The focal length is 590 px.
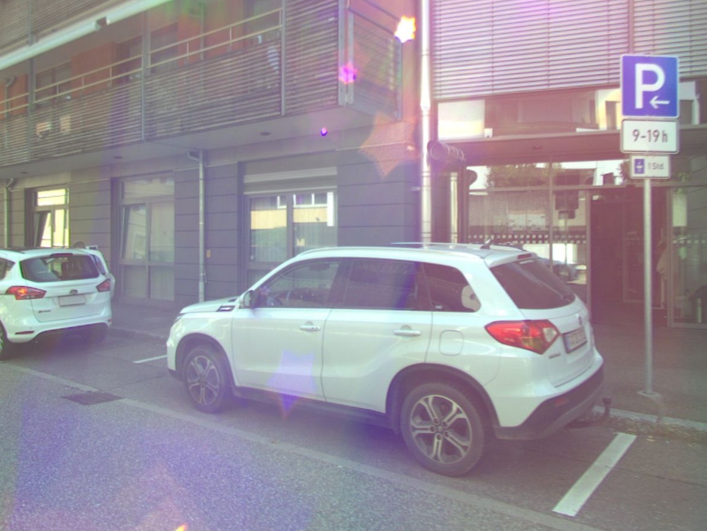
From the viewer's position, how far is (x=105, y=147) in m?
11.0

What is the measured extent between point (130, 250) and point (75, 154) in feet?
10.1

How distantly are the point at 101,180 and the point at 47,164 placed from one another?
132cm

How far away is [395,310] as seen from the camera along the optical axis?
459 centimetres

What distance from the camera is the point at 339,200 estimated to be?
1062 centimetres

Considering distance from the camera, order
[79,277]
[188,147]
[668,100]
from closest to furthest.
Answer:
[668,100]
[79,277]
[188,147]

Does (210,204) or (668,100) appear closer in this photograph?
(668,100)

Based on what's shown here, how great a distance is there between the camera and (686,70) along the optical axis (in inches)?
237

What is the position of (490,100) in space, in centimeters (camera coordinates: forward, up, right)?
(956, 255, 215)

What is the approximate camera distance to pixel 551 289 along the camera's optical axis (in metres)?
4.46

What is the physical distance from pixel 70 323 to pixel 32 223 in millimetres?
9589

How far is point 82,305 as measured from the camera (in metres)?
8.30

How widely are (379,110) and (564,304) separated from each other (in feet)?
17.1

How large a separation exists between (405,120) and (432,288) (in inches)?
213

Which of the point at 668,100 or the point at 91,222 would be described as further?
the point at 91,222

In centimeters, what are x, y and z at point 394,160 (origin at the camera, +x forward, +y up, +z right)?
(935, 162, 63)

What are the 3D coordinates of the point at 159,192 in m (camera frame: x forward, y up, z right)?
(13.30, 1.67, -4.55)

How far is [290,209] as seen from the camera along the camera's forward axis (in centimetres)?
1074

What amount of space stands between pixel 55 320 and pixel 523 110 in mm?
7653

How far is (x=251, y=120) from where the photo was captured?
351 inches

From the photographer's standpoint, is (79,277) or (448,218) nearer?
(79,277)

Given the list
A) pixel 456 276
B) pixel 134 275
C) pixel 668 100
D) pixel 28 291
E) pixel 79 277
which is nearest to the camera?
pixel 456 276

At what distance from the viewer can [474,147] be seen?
396 inches
